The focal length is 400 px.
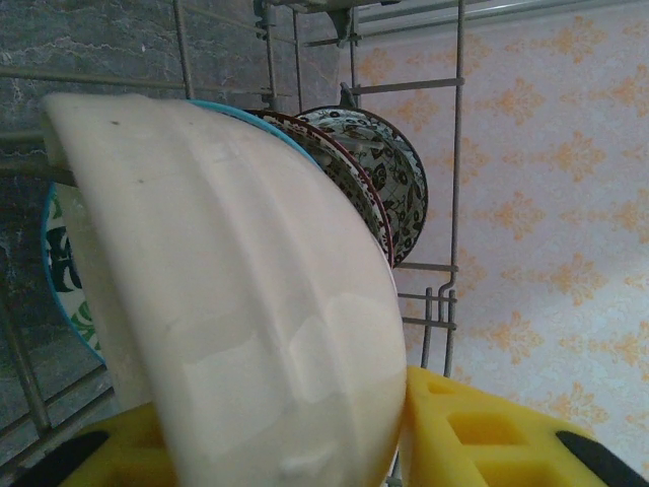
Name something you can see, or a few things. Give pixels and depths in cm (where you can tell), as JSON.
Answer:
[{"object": "teal-rimmed bowl", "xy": [61, 264], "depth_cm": 15.7}, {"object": "dish rack", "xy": [458, 152]}, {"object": "plain white bowl", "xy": [243, 304], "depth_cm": 5.8}, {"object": "red-rimmed bowl", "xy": [355, 193]}, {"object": "green floral bowl", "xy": [398, 172]}]

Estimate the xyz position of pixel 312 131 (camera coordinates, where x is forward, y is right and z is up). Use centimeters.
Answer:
(16.5, -0.7, 4.5)

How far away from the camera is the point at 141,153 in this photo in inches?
2.44

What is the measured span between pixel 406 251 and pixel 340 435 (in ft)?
0.66

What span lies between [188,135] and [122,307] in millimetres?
31

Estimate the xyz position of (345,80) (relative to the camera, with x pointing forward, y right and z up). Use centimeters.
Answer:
(56.3, 2.4, 22.7)

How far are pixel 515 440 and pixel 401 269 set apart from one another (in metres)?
0.45

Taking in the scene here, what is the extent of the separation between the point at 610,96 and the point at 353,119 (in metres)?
0.38

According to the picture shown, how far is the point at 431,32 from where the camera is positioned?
0.53m

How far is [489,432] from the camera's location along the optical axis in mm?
72

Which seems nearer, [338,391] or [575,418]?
[338,391]

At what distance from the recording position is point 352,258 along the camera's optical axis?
0.258ft

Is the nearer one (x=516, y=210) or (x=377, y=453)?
(x=377, y=453)

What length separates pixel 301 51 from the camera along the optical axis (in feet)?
1.34

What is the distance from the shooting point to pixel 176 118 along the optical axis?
0.07 metres

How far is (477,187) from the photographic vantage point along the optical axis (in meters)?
0.49

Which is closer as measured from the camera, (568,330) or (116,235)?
(116,235)

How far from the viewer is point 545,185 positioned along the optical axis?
465 mm
